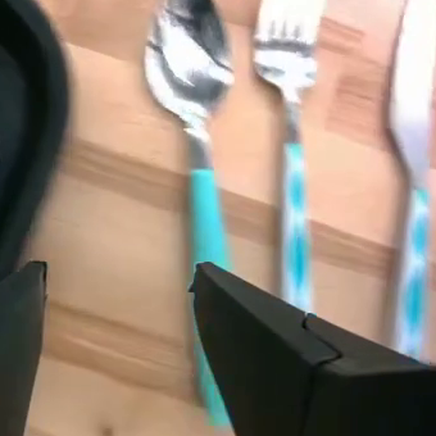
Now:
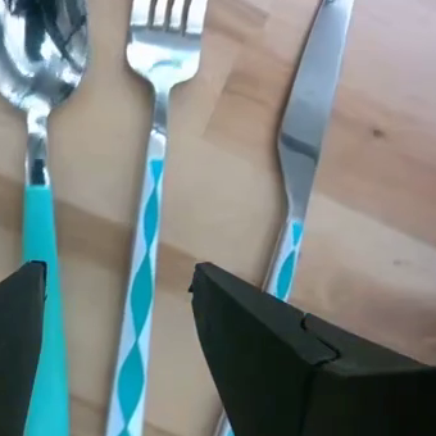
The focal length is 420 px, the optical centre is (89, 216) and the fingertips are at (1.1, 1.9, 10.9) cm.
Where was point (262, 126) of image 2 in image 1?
[373, 117]
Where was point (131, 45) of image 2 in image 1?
[259, 61]
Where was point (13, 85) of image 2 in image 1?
[172, 93]
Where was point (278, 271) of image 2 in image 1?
[415, 231]
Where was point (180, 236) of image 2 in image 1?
[322, 212]
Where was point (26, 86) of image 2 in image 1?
[183, 93]
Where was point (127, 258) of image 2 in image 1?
[278, 234]
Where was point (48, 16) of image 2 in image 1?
[197, 33]
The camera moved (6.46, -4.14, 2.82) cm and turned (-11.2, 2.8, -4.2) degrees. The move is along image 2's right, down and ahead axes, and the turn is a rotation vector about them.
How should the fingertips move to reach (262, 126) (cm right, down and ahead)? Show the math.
Match in image 1: (373, 117)
Lens distortion: small
Without the rotation = (373, 117) rotated by (11.2, -2.8, 4.2) degrees = (370, 52)
Shift in x = 370 − 262 = 108 px
Pixels from centre = 370 − 89 = 281 px
Depth = (focal length × move right − pixels from centre × move ahead) ÷ shift = (420 × 6.46 − 281 × 2.82) ÷ 108 = (2713.2 − 792.42) ÷ 108 = 1920.78 ÷ 108 = 17.8 cm
Right of the camera = (x − centre x) × depth ÷ focal length = (262 − 89) × 17.8 ÷ 420 = 7.3 cm
Down from the camera = (y − centre y) × depth ÷ focal length = (126 − 216) × 17.8 ÷ 420 = -3.8 cm
From the fingertips = (right, down, depth) − fingertips = (7.3, -3.8, 17.8) − (1.1, 1.9, 10.9) = (6.2, -5.7, 6.9) cm
Would closing now pinch that exact spot? no
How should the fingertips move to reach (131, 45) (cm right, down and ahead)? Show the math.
Match in image 1: (259, 61)
Lens distortion: small
Without the rotation = (259, 61) rotated by (11.2, -2.8, 4.2) degrees = (265, -23)
Shift in x = 265 − 131 = 134 px
Pixels from centre = 265 − 89 = 176 px
Depth = (focal length × move right − pixels from centre × move ahead) ÷ shift = (420 × 6.46 − 176 × 2.82) ÷ 134 = (2713.2 − 496.32) ÷ 134 = 2216.88 ÷ 134 = 16.5 cm
Right of the camera = (x − centre x) × depth ÷ focal length = (131 − 89) × 16.5 ÷ 420 = 1.6 cm
Down from the camera = (y − centre y) × depth ÷ focal length = (45 − 216) × 16.5 ÷ 420 = -6.7 cm
From the fingertips = (right, down, depth) − fingertips = (1.6, -6.7, 16.5) − (1.1, 1.9, 10.9) = (0.5, -8.6, 5.6) cm
Would closing now pinch that exact spot? no
